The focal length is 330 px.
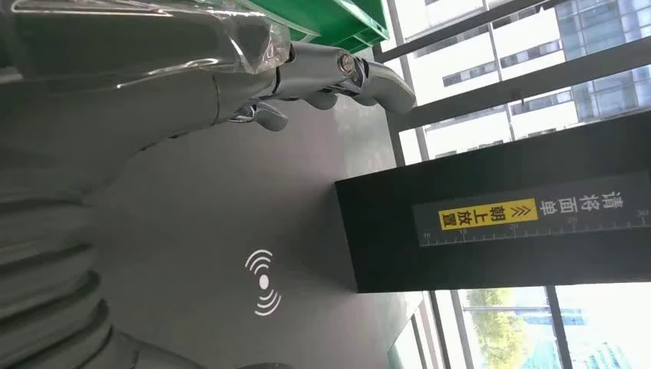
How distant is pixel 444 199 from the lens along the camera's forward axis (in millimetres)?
361

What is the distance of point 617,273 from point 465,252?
0.411 feet

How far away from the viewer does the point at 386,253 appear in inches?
15.71

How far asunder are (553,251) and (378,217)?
0.179m

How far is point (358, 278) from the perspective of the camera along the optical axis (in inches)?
16.68

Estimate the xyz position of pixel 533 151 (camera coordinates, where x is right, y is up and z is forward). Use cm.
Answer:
(19.7, 3.5, 31.4)

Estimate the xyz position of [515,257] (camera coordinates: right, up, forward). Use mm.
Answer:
(188, -69, 328)

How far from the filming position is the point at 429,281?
37.4 centimetres

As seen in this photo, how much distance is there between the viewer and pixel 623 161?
280mm

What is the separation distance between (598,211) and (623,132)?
0.229 feet

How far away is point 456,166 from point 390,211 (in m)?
0.091

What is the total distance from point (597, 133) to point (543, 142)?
0.040 metres

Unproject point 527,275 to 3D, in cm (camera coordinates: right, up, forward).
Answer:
(19.8, -8.7, 32.3)

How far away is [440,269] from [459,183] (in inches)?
3.85

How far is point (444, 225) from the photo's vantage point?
36.2 centimetres

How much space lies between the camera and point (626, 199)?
0.919 ft

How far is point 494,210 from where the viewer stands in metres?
0.335

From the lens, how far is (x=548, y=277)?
314mm
